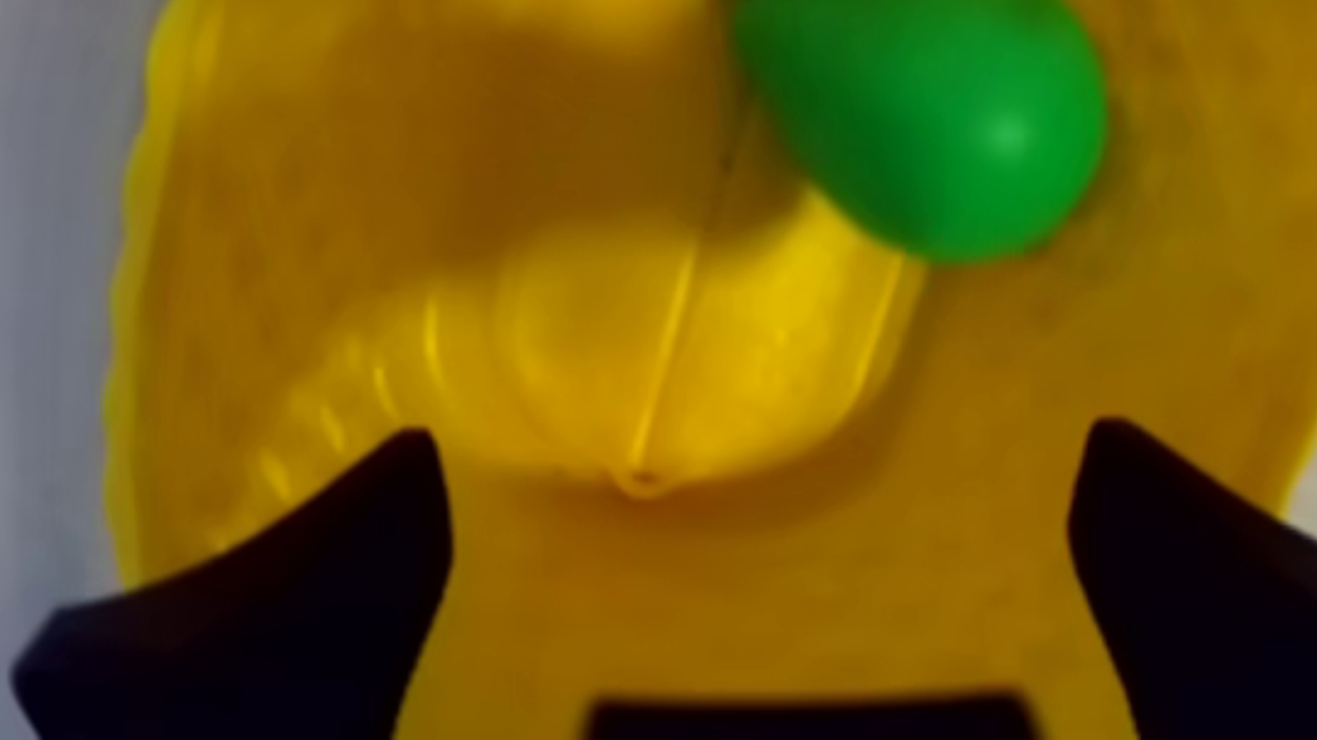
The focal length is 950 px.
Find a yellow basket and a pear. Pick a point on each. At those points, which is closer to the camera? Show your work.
Yellow basket: at (485, 238), depth: about 21.7 cm
Pear: at (917, 54), depth: about 16.2 cm
Compare the depths: 16.2 < 21.7
Closer to the camera: pear
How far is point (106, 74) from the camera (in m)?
0.203
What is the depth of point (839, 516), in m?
0.242
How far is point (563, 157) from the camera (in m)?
0.217
